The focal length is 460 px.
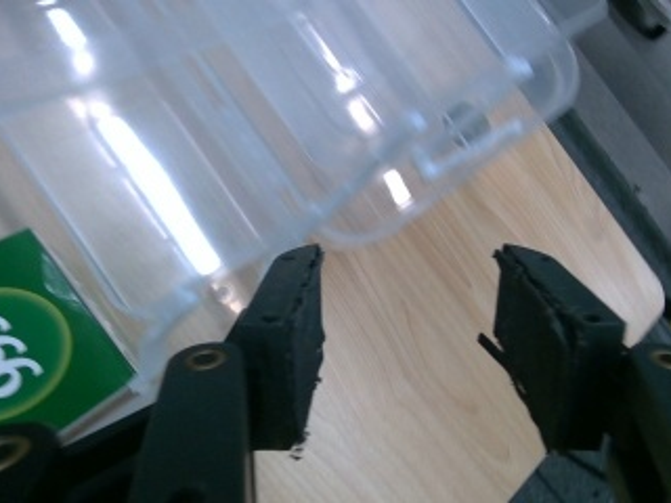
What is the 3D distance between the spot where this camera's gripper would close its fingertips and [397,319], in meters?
0.23

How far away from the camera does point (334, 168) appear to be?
13.93 inches

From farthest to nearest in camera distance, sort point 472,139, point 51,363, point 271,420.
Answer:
point 472,139
point 51,363
point 271,420

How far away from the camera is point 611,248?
15.96 inches

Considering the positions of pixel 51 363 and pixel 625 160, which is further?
pixel 625 160

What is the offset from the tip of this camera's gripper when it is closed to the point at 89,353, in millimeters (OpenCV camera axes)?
(-124, 38, 94)

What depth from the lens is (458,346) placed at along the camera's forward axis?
0.34 metres

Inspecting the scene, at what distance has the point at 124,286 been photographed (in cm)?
29.1

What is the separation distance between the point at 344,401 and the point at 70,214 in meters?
0.21

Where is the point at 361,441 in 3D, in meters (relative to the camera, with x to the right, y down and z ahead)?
(0.018, 0.126, 0.303)

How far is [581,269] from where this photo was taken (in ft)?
1.28

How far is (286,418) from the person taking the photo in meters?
0.07

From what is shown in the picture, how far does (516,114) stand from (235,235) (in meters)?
0.29

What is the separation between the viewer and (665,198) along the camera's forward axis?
51.31 inches

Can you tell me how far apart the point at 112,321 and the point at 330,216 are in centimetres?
15.8

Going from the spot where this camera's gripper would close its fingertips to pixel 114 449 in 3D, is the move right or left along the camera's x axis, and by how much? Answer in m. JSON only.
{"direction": "left", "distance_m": 0.048}

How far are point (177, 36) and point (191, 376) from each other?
0.35 meters

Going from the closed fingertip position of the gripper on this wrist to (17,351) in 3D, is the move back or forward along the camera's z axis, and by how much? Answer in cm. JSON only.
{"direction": "forward", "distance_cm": 8.8}

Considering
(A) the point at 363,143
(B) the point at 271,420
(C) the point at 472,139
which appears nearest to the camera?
(B) the point at 271,420

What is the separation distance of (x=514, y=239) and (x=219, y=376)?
358 millimetres

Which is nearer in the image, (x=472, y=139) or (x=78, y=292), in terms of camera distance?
(x=78, y=292)

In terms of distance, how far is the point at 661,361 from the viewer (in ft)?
0.21

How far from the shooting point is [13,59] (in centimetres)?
31.3

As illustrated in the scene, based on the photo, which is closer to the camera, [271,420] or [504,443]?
[271,420]

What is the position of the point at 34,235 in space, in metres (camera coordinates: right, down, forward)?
(-0.134, -0.007, 0.214)

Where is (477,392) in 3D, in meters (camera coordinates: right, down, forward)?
(0.106, 0.106, 0.332)
